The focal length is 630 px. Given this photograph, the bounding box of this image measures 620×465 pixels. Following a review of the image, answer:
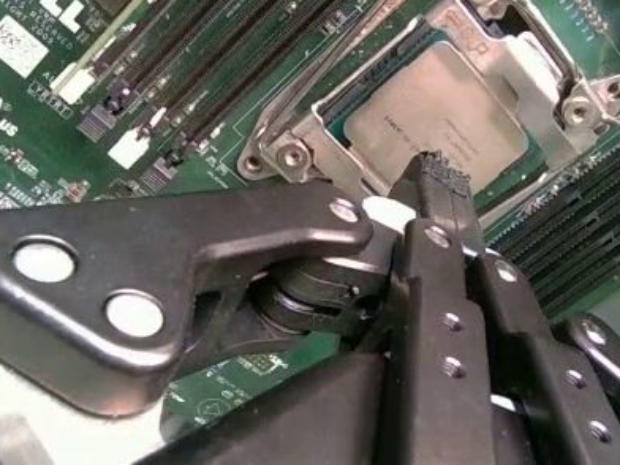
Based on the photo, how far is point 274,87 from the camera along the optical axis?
0.178m

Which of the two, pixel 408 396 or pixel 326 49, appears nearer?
pixel 408 396

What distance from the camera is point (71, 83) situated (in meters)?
0.162

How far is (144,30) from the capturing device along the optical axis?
16.8 cm

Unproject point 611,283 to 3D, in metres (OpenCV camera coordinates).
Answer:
(0.105, 0.018, 0.208)

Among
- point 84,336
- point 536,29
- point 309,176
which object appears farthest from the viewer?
point 309,176

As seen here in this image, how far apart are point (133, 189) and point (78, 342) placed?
133mm

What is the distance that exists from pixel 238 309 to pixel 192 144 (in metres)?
0.080

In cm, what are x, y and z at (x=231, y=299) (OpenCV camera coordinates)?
(-1.2, 1.1, 10.4)

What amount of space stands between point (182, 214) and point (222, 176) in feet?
0.330

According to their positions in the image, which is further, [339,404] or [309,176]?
[309,176]

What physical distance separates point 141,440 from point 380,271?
0.178 feet

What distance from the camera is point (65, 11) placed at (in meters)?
0.172

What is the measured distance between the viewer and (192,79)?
6.90 inches

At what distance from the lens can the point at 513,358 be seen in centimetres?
10.1

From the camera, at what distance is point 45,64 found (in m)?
0.179

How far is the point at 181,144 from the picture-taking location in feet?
0.588

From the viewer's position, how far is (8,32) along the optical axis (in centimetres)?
17.5

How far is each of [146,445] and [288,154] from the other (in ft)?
0.395

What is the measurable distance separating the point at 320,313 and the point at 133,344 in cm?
4.9

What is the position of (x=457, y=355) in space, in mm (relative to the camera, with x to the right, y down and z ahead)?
(21, 17, 87)

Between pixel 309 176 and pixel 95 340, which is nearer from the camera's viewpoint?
pixel 95 340

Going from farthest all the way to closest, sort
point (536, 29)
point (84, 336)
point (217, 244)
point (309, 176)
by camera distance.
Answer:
1. point (309, 176)
2. point (536, 29)
3. point (217, 244)
4. point (84, 336)
